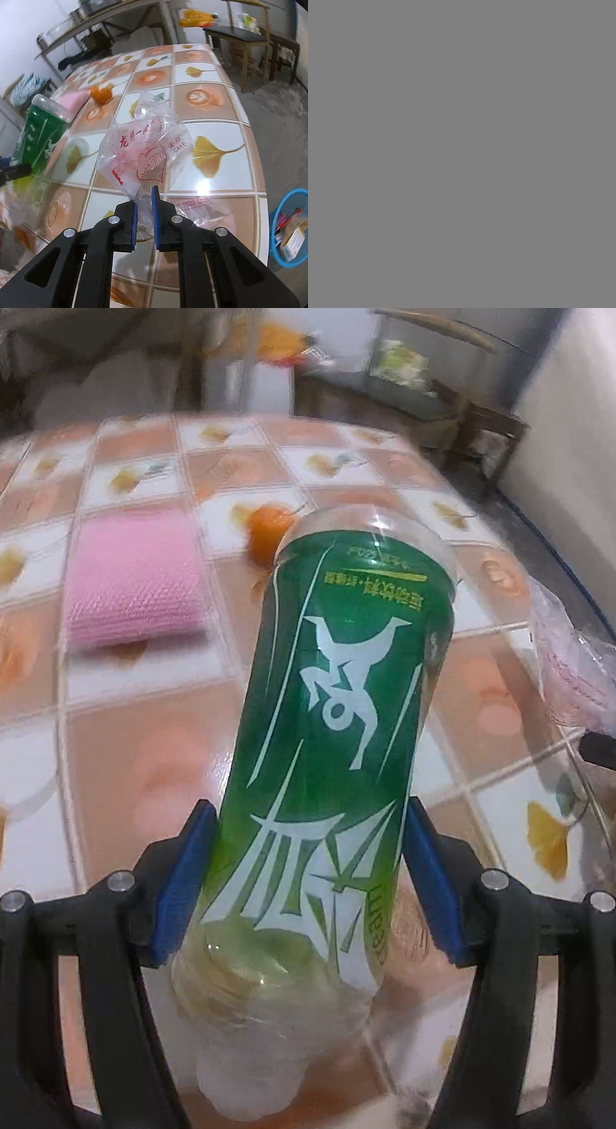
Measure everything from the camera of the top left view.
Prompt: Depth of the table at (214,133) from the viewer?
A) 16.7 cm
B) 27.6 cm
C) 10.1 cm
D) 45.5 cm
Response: A) 16.7 cm

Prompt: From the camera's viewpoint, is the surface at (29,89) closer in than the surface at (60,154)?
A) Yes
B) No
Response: B) No

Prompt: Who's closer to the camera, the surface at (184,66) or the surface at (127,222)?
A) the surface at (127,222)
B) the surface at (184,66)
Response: A) the surface at (127,222)

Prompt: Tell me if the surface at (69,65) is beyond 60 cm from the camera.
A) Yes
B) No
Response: A) Yes

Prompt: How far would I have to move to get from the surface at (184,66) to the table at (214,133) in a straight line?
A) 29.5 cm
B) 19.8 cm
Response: B) 19.8 cm

